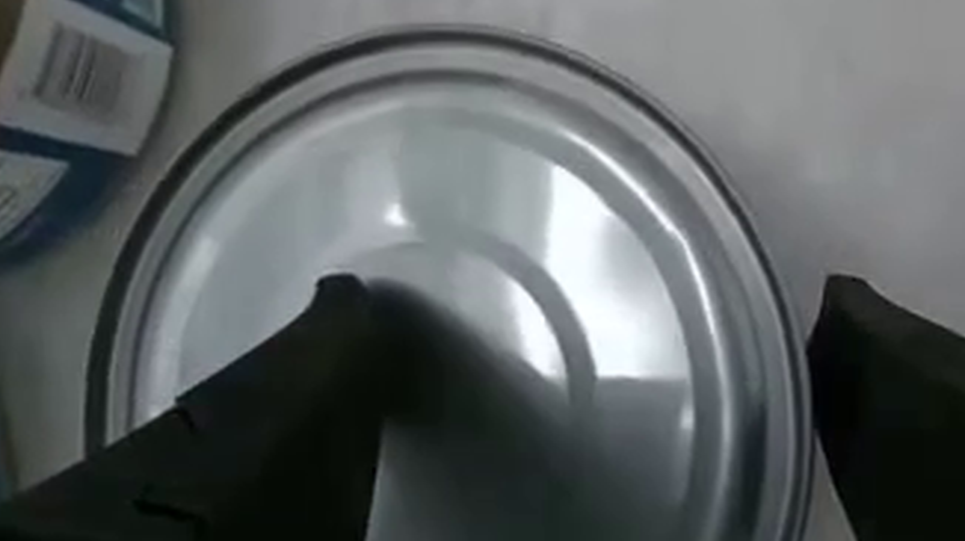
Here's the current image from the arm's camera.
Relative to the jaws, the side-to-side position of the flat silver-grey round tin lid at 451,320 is 1.6 cm left.
